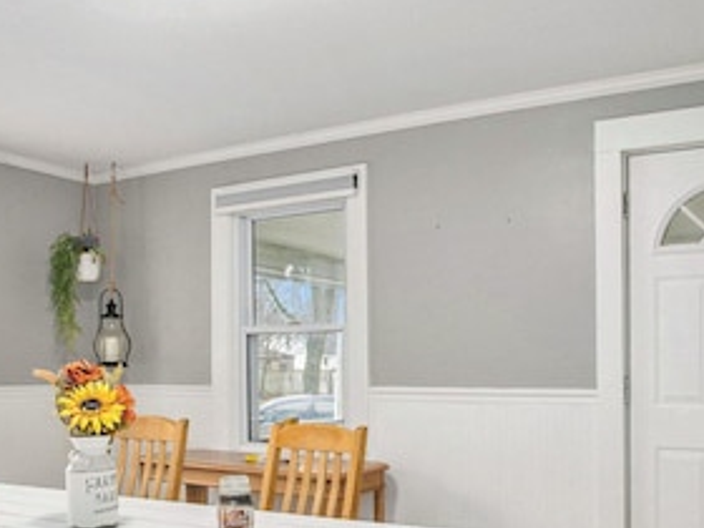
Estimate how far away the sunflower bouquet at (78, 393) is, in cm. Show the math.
Edges: (33, 371), (135, 418)
True size ≈ 30.7 cm
Size in pixels = sqrt((135 - 33)^2 + (418 - 371)^2) = 112 px
Focal length ≈ 800 px
Distance = focal length * true size / size in pixels = 800 * 30.7 / 112 = 219.3 cm
